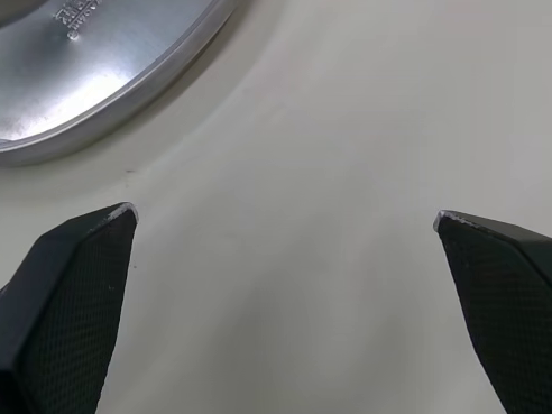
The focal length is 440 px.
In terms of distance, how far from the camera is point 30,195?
0.15 m

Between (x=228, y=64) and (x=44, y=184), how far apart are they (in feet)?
0.26

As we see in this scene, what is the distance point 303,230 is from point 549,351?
0.09 metres

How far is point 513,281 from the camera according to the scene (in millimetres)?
75

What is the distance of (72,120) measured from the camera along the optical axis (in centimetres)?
13.4

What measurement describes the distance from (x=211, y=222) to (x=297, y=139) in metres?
0.04

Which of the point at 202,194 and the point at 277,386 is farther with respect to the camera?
the point at 202,194

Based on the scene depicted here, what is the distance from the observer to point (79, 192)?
5.87 inches

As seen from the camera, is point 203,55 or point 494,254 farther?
point 203,55

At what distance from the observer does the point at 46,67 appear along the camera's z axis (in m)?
0.16

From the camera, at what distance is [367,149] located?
156mm

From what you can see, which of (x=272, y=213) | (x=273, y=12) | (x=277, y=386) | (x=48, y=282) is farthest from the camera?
(x=273, y=12)

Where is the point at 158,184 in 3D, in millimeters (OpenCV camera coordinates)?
(-41, -8, 150)

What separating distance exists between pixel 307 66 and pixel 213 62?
0.119 ft

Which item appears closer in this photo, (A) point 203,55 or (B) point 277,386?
(B) point 277,386

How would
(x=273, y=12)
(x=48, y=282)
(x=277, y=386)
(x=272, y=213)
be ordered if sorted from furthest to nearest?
(x=273, y=12), (x=272, y=213), (x=277, y=386), (x=48, y=282)

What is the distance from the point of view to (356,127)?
159 mm

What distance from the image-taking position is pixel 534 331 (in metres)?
0.07

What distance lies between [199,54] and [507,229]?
0.414ft

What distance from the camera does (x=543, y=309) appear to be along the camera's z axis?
0.223 ft

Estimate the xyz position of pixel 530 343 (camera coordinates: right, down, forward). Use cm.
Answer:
(4.0, 2.2, 7.1)

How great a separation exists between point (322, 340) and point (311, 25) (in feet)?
0.39

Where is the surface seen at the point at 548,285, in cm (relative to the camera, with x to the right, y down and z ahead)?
(4.1, 1.2, 6.7)
